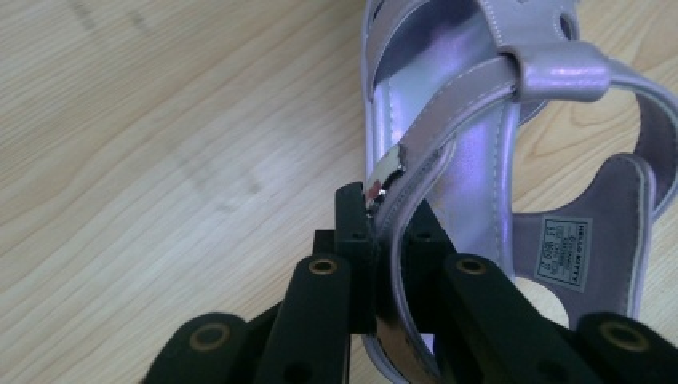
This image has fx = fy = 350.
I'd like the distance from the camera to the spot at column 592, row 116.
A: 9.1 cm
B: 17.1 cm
B
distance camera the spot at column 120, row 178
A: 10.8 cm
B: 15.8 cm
B
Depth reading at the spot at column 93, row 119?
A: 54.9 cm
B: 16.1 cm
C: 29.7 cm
B
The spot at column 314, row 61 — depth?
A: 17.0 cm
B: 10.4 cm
A
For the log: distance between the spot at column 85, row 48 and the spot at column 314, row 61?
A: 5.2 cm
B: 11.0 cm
B
